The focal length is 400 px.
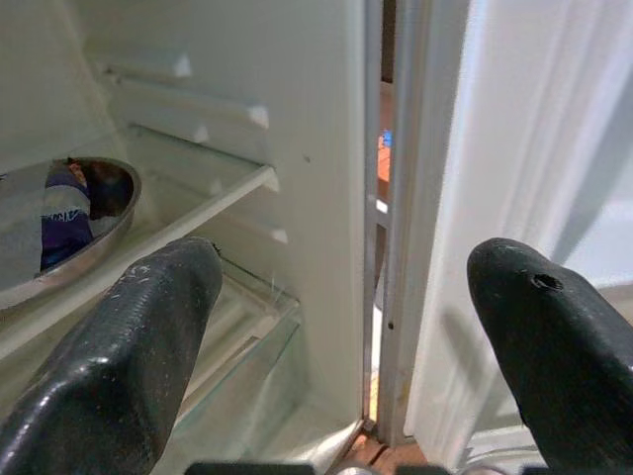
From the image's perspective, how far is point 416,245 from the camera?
321 mm

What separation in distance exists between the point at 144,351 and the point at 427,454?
0.516 metres

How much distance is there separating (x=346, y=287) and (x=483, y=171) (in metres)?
0.203

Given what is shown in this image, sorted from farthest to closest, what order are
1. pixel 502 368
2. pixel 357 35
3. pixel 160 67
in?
pixel 160 67
pixel 357 35
pixel 502 368

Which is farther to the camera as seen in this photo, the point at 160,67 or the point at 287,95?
the point at 160,67

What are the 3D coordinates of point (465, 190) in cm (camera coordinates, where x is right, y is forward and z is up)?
(9.0, 25.2, 2.9)

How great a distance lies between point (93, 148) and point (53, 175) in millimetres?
164

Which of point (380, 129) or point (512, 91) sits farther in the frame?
point (380, 129)

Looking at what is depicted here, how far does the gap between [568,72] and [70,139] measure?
0.474m

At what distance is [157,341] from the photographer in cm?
6.7

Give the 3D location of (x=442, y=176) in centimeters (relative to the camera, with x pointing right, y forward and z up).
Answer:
(8.1, 26.8, 4.0)

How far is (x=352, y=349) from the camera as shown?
47.1cm

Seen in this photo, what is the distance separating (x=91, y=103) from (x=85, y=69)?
37mm

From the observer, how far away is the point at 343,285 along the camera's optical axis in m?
0.404

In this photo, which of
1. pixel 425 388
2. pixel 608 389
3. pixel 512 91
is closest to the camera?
pixel 608 389

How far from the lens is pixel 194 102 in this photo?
1.178 feet

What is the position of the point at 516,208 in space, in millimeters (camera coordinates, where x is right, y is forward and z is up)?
(106, 218, 16)

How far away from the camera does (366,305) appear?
41.0 cm

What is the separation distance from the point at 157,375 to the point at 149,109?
39.5 cm

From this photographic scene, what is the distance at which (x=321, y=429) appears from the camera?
1.877ft

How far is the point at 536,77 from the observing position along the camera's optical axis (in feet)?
0.590

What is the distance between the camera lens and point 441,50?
0.726 ft

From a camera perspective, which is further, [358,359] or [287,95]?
[358,359]
